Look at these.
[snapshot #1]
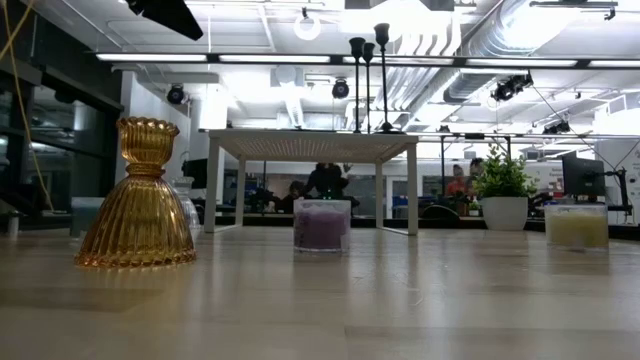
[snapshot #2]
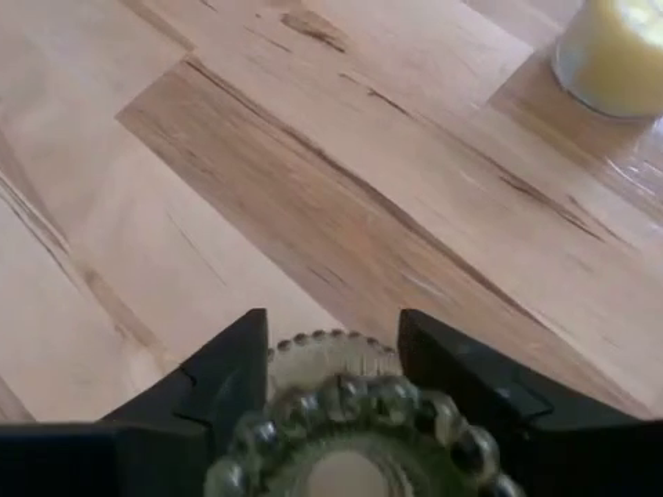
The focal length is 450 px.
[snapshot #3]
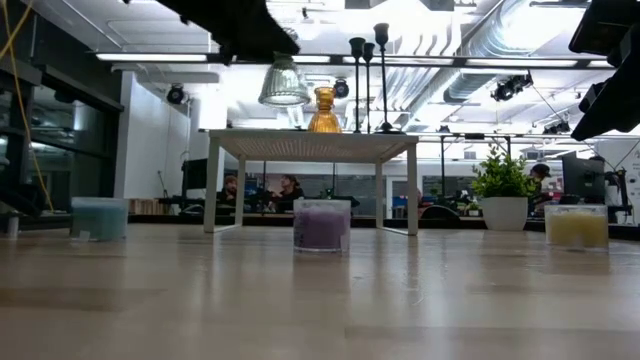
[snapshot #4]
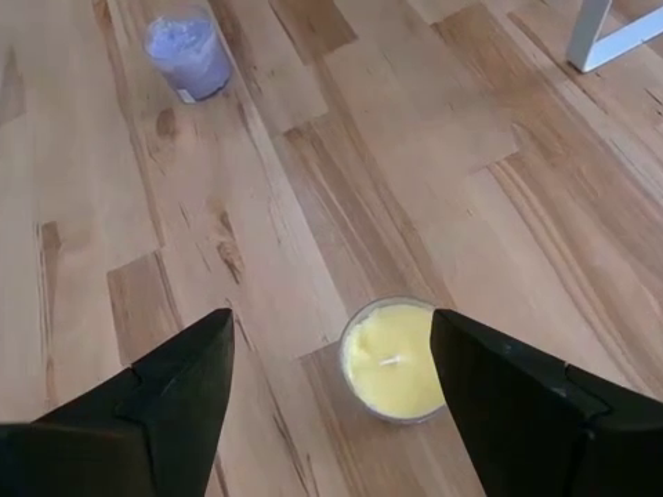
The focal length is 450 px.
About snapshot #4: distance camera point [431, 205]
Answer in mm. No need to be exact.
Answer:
Roughly 257 mm.
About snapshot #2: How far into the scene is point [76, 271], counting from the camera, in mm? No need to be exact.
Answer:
Roughly 148 mm.
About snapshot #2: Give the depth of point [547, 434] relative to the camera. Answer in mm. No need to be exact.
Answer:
Roughly 56 mm.
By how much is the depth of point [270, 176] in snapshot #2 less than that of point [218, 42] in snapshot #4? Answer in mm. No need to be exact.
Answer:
150 mm.
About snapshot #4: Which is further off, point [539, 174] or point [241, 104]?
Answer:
Point [241, 104].
